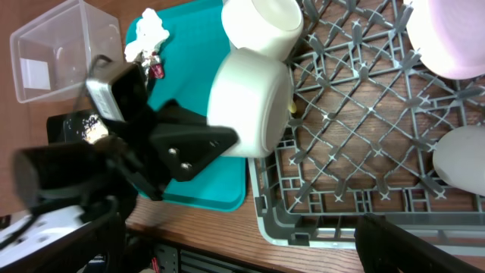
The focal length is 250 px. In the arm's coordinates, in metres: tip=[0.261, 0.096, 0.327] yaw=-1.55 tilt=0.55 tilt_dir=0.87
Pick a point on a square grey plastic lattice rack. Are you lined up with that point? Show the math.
Square grey plastic lattice rack: pixel (347, 167)
Spot straight below the gripper: (328, 144)
Gap right in the image ≈ 0.029 m
Gap up in the image ≈ -0.036 m
Image right, in the arm's axes = (cos(yaw), sin(yaw)) = (cos(-1.55), sin(-1.55)) = (0.021, -1.000)
Image up, in the arm's axes = (-sin(yaw), cos(yaw)) = (1.000, 0.021)
Move = gap right × image right + gap up × image up = 0.029 × (0.021, -1.000) + (-0.036) × (1.000, 0.021) = (-0.035, -0.030) m
New position = tip + move = (0.261, 0.096) + (-0.035, -0.030) = (0.226, 0.066) m
Distance to move = √((-0.035)² + (-0.030)²) = 0.046 m
Lined up (within 0.02 m)? 0.046 ≥ 0.02, so no
